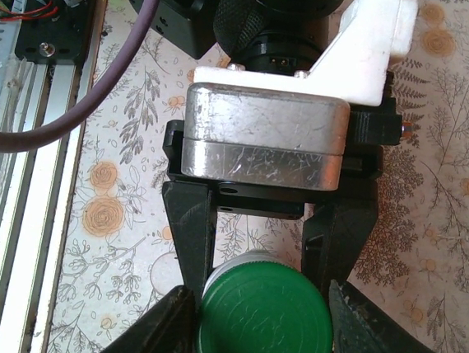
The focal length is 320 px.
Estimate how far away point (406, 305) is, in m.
0.29
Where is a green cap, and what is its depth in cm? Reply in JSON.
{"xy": [265, 326], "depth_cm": 8.7}
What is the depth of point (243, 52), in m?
0.17
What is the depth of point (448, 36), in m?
0.37
